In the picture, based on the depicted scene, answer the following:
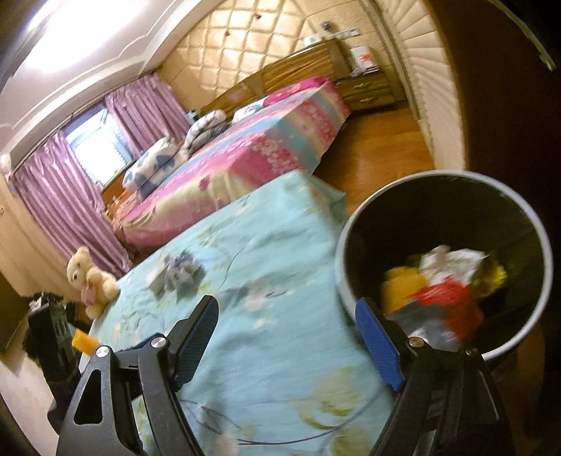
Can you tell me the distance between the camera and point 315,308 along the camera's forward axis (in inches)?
7.26

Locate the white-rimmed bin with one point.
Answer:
[351,302]

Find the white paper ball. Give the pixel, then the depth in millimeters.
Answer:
[445, 263], 156 millimeters

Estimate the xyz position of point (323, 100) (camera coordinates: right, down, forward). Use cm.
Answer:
(27.9, -105.1, 134.5)

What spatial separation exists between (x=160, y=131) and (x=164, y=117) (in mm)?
248

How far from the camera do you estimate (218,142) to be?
126.7 cm

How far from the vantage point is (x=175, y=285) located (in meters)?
0.30

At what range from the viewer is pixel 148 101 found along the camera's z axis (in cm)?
208.1

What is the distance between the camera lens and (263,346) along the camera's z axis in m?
0.18

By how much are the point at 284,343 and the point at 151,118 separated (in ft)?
10.61

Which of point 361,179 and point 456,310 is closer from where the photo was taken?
point 456,310

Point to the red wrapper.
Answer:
[449, 302]

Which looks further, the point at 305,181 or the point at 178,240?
the point at 178,240

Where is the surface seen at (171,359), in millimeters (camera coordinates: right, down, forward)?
(-42, 43, 64)

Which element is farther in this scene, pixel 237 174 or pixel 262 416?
pixel 237 174

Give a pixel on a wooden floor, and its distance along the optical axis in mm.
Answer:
(382, 151), 1159 mm

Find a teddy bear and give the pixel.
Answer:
[91, 281]

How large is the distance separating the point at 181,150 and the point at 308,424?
1.93 meters

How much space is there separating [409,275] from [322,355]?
105 millimetres

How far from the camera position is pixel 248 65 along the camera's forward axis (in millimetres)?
1898

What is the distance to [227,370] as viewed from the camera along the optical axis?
176 millimetres

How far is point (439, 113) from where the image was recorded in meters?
0.48
